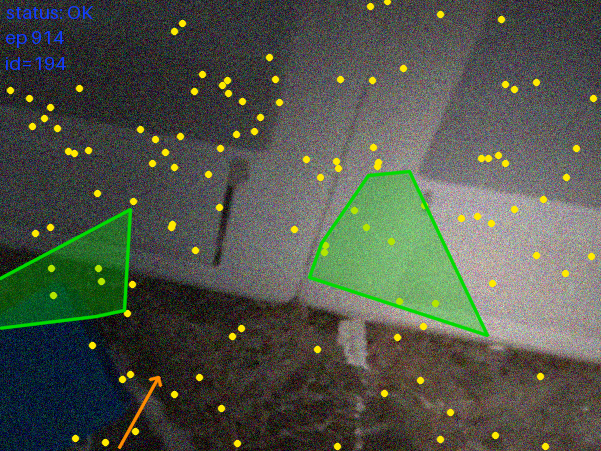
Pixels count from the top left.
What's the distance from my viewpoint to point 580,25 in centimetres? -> 16.1
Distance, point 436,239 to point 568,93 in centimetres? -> 6.8
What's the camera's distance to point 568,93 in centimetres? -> 15.9
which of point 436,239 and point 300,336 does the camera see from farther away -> point 300,336
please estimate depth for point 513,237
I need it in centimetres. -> 10.8
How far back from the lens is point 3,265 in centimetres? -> 13.7
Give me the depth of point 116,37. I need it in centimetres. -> 14.6
